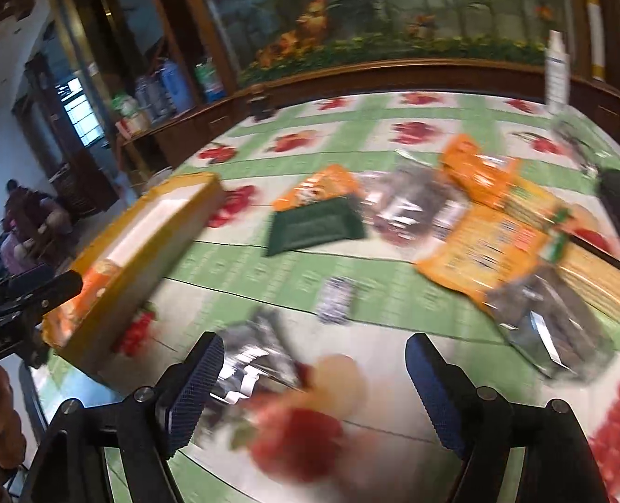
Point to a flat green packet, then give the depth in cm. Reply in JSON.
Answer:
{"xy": [314, 227], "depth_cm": 25.6}

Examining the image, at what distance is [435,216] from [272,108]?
0.575m

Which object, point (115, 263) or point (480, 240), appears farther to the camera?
point (115, 263)

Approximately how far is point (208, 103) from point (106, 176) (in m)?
2.655

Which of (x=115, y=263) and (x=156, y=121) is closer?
(x=115, y=263)

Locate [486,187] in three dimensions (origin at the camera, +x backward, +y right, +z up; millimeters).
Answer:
(-213, 155, 58)

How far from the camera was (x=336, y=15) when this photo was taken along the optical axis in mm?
936

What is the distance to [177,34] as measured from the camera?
3.737ft

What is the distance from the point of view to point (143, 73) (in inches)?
64.13

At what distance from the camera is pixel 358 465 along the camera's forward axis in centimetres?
12.0

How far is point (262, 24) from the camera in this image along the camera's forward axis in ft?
3.514

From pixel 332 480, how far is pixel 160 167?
2.331 metres

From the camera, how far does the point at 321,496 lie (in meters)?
0.111

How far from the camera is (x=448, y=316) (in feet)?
0.557

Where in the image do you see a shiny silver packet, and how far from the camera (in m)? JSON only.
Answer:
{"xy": [253, 357], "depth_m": 0.184}

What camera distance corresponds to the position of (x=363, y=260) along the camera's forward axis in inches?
8.90

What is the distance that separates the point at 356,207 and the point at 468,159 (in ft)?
0.384

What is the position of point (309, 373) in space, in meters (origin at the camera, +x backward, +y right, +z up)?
(-0.170, 0.000, -0.077)

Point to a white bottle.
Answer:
(556, 65)

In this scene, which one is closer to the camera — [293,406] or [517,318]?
[517,318]
